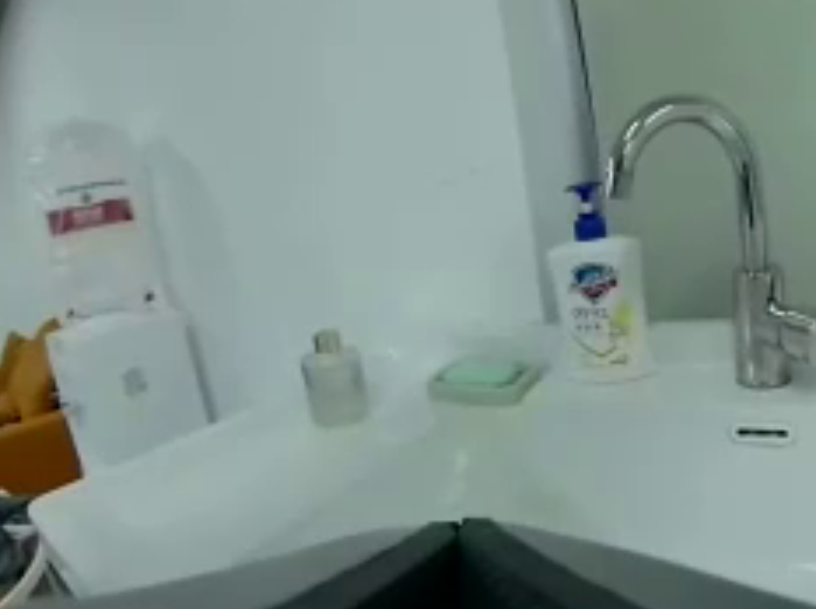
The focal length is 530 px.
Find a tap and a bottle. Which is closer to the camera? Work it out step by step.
Tap: at (779, 334), depth ≈ 41.3 cm
Bottle: at (590, 271), depth ≈ 49.7 cm
Comparison: 41.3 < 49.7
Closer: tap
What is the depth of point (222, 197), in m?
1.05
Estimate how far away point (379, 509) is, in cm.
42.3
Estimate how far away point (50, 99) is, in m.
1.86
